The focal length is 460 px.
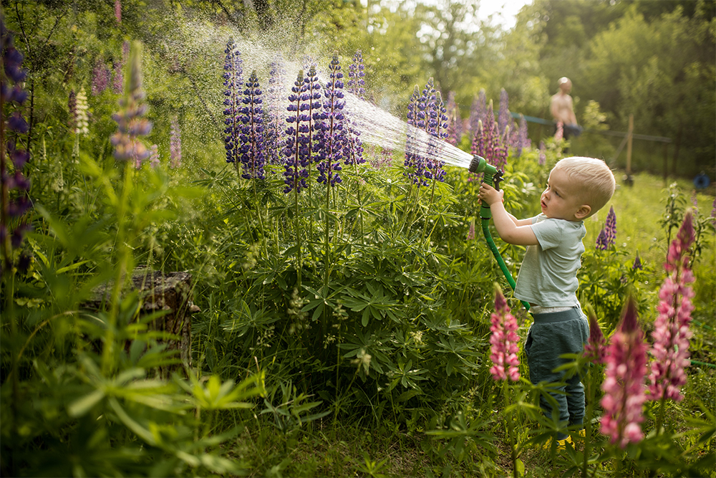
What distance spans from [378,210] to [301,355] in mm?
1054

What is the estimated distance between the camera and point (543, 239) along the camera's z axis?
2.41m

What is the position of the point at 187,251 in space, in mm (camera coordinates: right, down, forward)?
(-1123, 85, 3039)

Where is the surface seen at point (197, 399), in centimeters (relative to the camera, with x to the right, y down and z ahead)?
(-54, 54, 156)

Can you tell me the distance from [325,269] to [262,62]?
66.4 inches

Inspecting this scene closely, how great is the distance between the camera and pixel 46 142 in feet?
12.0

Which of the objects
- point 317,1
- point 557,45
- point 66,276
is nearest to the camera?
point 66,276

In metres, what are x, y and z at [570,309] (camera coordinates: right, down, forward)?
(1.14, 0.38, 2.48)

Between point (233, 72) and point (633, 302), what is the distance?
7.82 feet

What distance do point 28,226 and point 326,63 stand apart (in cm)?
205

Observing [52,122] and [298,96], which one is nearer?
[298,96]

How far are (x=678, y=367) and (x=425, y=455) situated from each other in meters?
1.24

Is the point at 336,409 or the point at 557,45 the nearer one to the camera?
the point at 336,409

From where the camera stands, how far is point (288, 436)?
7.04 feet

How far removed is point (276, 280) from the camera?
2479 mm

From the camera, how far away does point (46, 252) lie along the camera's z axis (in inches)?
92.5

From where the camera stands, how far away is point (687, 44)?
19.7 metres

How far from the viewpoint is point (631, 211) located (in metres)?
8.85

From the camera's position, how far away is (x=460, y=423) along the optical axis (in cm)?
196

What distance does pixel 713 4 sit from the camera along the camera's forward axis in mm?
19750

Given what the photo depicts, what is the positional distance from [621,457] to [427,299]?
121 cm

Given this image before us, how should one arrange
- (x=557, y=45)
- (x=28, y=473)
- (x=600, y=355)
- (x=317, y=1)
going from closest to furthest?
(x=28, y=473), (x=600, y=355), (x=317, y=1), (x=557, y=45)
